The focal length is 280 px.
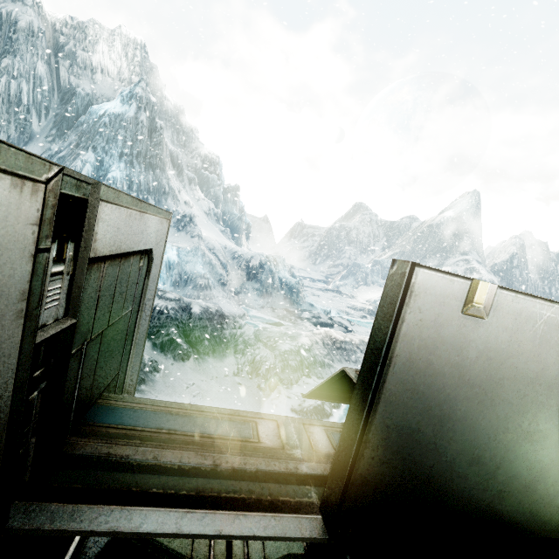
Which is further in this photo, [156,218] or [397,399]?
[156,218]

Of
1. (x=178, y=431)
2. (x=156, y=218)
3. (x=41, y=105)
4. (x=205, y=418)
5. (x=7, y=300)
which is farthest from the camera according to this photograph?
(x=41, y=105)

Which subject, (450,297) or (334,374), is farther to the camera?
(334,374)

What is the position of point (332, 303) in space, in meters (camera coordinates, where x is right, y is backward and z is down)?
(7.82, -41.38, 3.56)

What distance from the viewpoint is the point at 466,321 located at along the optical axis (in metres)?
1.26

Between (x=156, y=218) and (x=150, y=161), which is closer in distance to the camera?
(x=156, y=218)

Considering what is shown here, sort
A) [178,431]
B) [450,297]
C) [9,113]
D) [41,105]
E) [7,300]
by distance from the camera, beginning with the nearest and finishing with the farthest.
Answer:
[7,300] < [450,297] < [178,431] < [9,113] < [41,105]

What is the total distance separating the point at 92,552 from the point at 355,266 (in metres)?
67.4

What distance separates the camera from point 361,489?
4.23 ft

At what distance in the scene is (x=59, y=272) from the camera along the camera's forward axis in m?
1.07

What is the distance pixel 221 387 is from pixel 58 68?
39949 mm

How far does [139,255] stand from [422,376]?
190 cm

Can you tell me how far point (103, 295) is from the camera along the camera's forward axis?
152 cm

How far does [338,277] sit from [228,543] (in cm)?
6794

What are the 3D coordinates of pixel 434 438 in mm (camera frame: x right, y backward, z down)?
(733, -1322, 754)

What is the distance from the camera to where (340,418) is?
11789 millimetres

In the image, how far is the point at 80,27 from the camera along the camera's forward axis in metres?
32.8

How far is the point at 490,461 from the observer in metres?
1.41

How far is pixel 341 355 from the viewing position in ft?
57.4

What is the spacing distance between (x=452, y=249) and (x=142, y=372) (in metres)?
74.4

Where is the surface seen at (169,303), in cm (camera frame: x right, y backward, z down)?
(-492, -1254, 108)

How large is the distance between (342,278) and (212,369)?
5731 cm

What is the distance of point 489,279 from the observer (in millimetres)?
54000
